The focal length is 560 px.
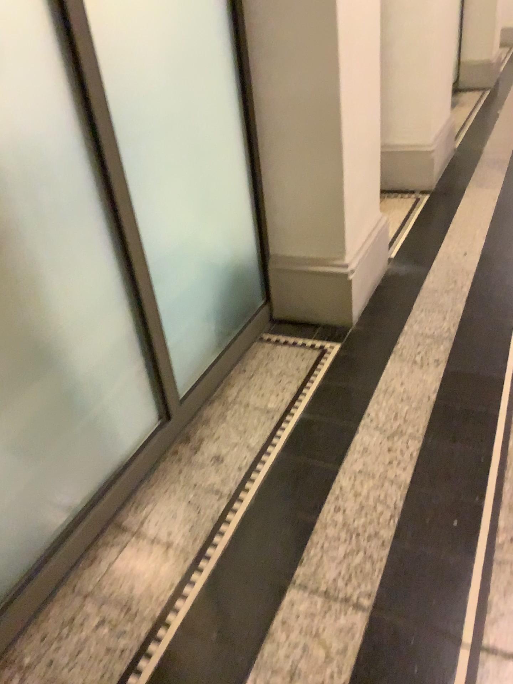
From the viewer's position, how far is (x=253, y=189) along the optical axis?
2244 millimetres

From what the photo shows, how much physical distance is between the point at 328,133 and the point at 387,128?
177 centimetres

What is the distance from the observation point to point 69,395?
56.5 inches

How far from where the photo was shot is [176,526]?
1.60m

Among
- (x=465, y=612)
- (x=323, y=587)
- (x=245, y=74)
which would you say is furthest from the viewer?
(x=245, y=74)

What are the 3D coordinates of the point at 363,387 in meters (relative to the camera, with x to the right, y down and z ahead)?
(0.39, 0.19, 2.05)

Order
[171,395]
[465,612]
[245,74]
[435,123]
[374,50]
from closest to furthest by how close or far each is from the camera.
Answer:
[465,612] → [171,395] → [245,74] → [374,50] → [435,123]

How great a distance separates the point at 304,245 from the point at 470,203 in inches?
69.6

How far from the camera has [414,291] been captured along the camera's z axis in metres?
2.63

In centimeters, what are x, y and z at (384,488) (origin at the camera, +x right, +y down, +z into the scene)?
(38, 45, 163)

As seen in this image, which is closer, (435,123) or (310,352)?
(310,352)

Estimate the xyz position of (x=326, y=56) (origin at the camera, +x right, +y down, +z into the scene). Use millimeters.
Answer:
(238, -938, 1892)

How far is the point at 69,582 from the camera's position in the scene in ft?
4.82

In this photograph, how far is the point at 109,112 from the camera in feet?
4.66

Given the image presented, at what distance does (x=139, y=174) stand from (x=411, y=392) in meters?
1.18

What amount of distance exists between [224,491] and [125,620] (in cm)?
45

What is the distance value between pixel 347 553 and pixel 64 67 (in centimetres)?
136

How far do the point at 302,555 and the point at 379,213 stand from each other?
213 cm

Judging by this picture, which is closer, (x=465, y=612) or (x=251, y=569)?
(x=465, y=612)

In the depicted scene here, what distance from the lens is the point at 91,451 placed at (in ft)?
5.07

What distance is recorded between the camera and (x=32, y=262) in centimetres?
128

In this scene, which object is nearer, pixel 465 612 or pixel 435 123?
pixel 465 612

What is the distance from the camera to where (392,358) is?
2184 mm
